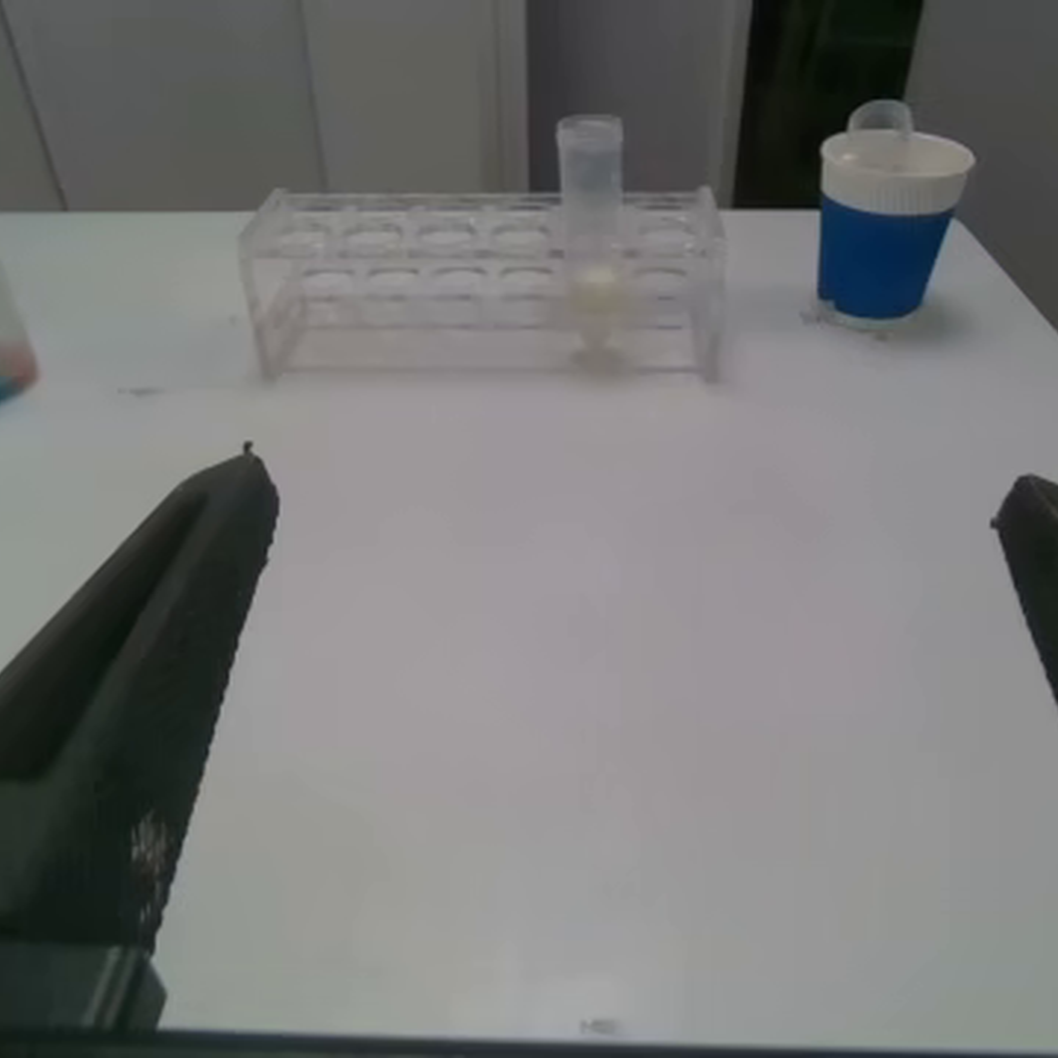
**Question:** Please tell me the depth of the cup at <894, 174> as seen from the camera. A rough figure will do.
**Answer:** Approximately 0.48 m.

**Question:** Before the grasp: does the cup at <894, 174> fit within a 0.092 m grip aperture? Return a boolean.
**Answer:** True

